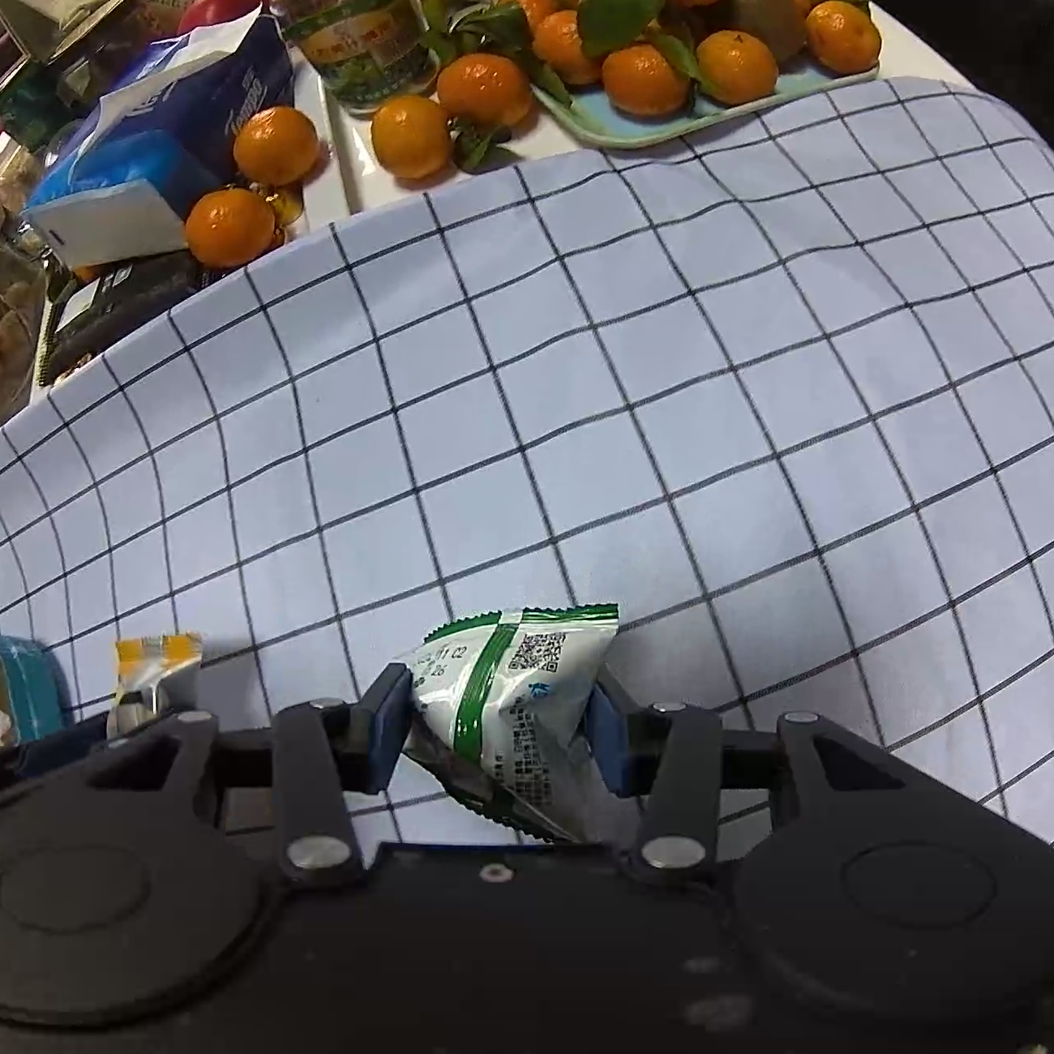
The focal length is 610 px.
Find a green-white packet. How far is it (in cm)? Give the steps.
Position in the image: (500, 682)
Endpoints: (413, 702), (580, 719)
Size in pixels = √((580 - 413)² + (719 - 702)²) = 168 px
True size ≈ 3.5 cm
Distance from the camera = focal length × true size / size in pixels = 610 × 3.5 / 168 = 12.7 cm
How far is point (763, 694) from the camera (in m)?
0.176
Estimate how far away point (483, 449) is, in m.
0.219
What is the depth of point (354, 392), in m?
0.238
